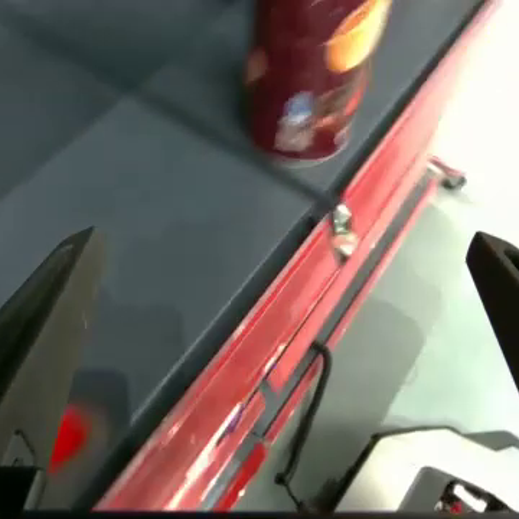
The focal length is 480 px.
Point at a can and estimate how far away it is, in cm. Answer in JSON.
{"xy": [316, 36], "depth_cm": 21.6}
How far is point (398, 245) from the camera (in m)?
1.35
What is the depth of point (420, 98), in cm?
31.2
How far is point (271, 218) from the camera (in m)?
0.26
